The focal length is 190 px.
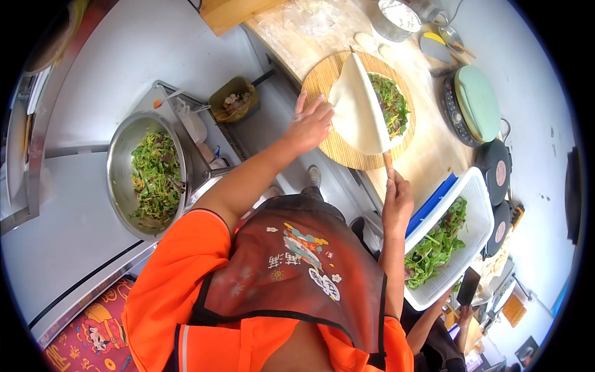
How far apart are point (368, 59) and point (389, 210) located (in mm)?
455

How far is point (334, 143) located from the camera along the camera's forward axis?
1.618ft

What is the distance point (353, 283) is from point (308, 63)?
562 mm

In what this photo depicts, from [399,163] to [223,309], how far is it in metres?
0.56

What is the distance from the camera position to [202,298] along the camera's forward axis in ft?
0.52

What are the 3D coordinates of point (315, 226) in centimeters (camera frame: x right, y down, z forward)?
(4.9, 6.1, 36.4)

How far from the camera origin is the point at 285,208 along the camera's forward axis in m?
0.42

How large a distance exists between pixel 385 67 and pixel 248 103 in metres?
0.78

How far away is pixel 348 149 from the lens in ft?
1.64

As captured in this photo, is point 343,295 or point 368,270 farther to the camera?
point 368,270

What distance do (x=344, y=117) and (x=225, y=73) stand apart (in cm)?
78.9

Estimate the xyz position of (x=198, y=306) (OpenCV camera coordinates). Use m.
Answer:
(-0.091, 0.111, 0.149)

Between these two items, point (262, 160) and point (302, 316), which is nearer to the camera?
point (302, 316)

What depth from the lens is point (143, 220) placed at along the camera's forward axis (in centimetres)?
55.5

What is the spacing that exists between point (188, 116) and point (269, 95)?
68.5cm

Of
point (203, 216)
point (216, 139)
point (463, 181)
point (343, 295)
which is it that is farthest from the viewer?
point (216, 139)

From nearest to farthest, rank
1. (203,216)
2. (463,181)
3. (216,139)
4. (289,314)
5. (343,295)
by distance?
(289,314) < (343,295) < (203,216) < (463,181) < (216,139)

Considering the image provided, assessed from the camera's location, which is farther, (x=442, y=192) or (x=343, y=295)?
(x=442, y=192)

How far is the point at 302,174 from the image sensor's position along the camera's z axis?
1326mm

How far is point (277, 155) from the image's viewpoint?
0.41 metres

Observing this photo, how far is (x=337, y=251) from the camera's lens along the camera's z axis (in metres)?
0.32

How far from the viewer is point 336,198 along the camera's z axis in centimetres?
145.2

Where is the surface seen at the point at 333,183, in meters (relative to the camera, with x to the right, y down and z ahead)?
(0.320, -0.081, 1.370)
